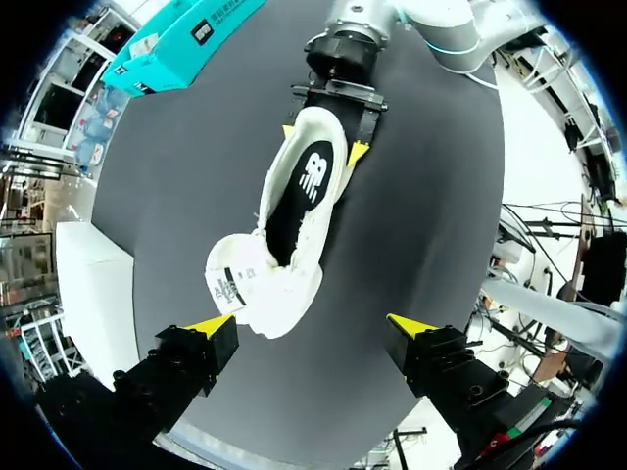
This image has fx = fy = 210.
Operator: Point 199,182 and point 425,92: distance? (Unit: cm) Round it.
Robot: ~44 cm
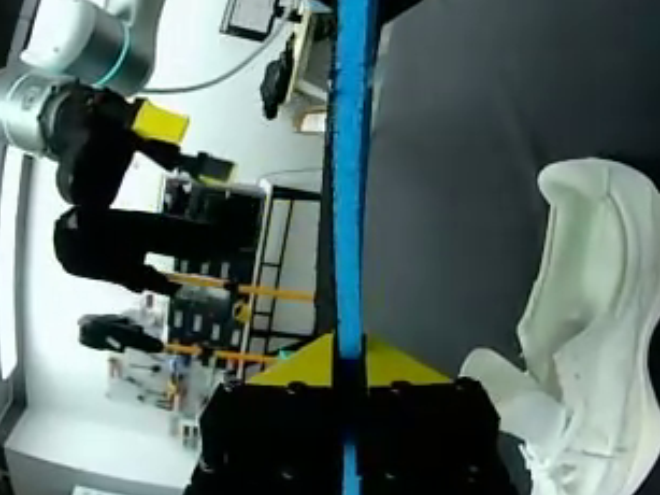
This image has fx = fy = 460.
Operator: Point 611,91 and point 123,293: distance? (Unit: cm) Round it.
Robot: ~341 cm
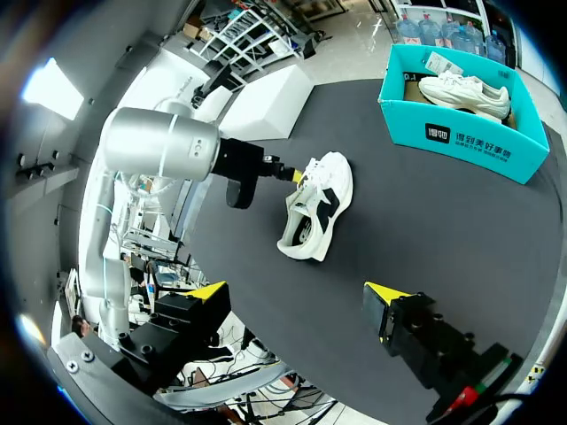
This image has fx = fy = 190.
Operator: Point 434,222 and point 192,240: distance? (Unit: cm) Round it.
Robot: ~109 cm
